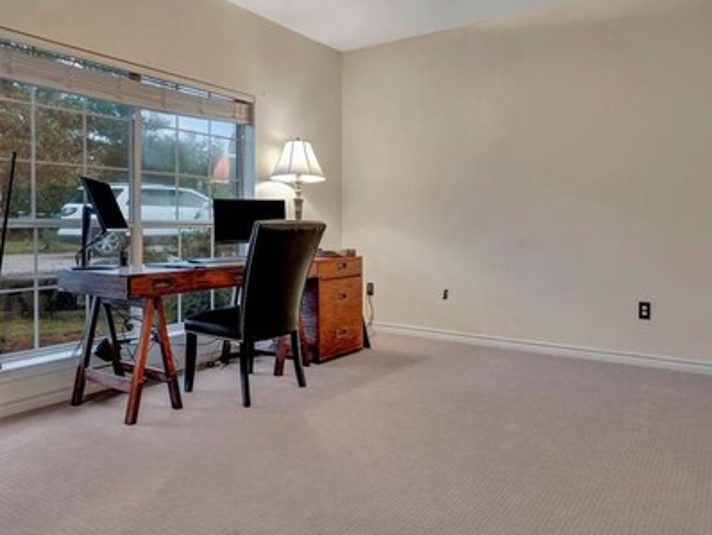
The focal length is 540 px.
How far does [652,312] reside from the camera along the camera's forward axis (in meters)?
3.38

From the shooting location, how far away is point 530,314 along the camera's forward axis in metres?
3.92

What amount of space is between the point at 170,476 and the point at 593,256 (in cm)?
290

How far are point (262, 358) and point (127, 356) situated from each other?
830 mm

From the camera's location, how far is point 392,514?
179 cm

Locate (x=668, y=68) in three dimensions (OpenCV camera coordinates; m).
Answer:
(2.03, -1.29, 3.24)

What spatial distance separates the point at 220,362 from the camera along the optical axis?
3.80 metres

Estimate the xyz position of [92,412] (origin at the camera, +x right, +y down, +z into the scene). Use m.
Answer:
(-1.31, 0.73, 2.92)

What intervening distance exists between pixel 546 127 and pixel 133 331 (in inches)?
125

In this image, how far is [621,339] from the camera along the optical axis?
352 centimetres

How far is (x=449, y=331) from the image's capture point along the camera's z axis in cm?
435

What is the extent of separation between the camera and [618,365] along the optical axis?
3483 mm

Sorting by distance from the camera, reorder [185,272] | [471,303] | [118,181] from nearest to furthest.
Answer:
[185,272] → [118,181] → [471,303]

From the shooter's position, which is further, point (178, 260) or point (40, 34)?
point (178, 260)

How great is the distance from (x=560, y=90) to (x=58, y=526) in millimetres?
3686

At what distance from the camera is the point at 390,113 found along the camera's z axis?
461cm

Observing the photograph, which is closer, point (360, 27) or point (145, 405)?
point (145, 405)

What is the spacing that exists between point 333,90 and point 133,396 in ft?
10.4

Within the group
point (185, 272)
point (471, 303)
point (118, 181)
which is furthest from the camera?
point (471, 303)

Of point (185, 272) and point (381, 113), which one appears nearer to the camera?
point (185, 272)

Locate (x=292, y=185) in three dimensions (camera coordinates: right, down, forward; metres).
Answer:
(-0.49, -0.67, 4.43)

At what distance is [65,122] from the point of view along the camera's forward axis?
3202mm

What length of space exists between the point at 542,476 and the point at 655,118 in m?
2.54
